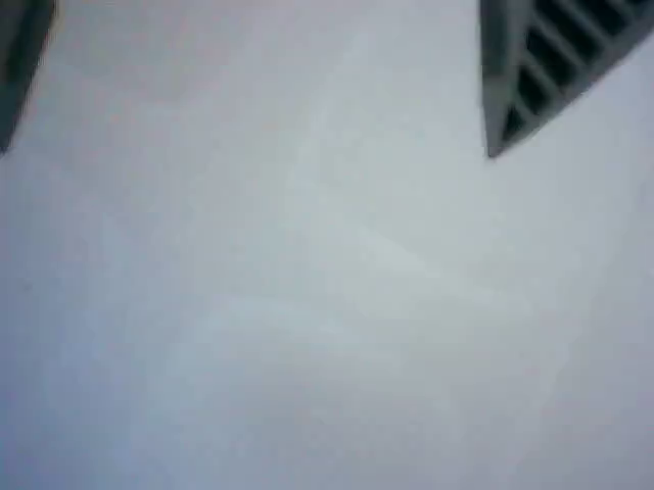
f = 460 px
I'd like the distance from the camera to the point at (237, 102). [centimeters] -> 18.0 cm
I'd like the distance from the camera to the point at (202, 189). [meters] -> 0.185 m
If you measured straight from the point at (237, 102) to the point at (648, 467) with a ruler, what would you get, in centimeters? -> 23.0 cm
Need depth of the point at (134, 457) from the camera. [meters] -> 0.201 m
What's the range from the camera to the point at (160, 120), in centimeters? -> 18.2 cm
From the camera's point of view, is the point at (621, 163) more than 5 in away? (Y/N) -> Y
